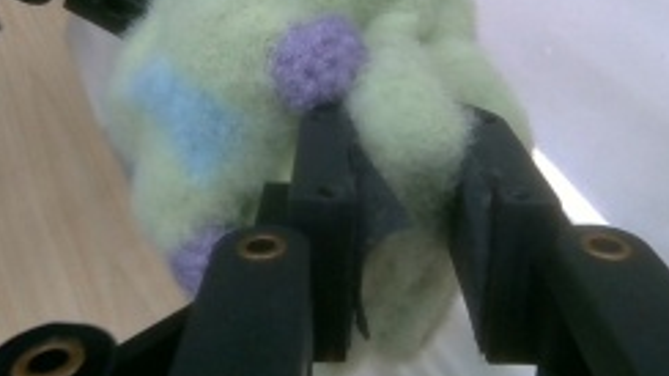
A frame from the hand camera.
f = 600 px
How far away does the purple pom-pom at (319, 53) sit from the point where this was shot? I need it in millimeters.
87 mm.
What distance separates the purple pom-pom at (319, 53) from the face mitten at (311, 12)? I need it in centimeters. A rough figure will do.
1 cm.
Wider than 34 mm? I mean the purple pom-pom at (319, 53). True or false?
False.
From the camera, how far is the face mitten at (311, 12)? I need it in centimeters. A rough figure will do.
9 cm.
